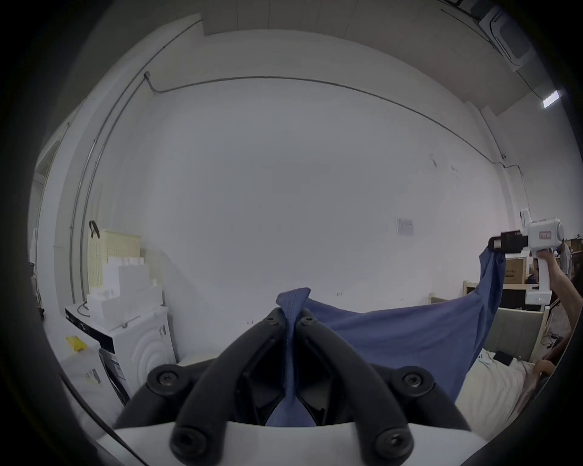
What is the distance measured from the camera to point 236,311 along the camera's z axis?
3.584ft

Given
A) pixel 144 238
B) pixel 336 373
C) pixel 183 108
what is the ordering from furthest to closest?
1. pixel 183 108
2. pixel 144 238
3. pixel 336 373

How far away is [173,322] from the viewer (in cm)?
101.2

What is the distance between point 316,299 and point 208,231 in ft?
2.994

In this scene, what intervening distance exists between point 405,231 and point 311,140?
1.159 meters

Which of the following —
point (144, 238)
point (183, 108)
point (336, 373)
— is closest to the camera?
point (336, 373)

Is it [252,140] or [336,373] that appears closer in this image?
[336,373]

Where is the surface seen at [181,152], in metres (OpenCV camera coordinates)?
(-0.962, -0.703, 1.188)

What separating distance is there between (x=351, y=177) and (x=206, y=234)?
1.218 meters

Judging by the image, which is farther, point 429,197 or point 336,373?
point 429,197

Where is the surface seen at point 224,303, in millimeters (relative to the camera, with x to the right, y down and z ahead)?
(-472, 491, 1092)

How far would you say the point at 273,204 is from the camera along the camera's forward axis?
1223mm

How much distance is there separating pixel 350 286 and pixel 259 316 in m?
0.700

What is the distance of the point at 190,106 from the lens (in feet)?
4.092

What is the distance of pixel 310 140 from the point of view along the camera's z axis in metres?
1.327

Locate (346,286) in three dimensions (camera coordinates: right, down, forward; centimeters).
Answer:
(40.6, 39.2, 120.3)

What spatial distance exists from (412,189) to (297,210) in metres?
1.189

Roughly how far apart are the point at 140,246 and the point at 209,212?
2.287 feet

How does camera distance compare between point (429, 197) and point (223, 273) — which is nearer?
point (223, 273)

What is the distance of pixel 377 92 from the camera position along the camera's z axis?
1565mm

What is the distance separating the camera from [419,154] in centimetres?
149.1

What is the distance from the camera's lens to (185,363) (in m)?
0.755

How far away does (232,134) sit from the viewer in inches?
49.51
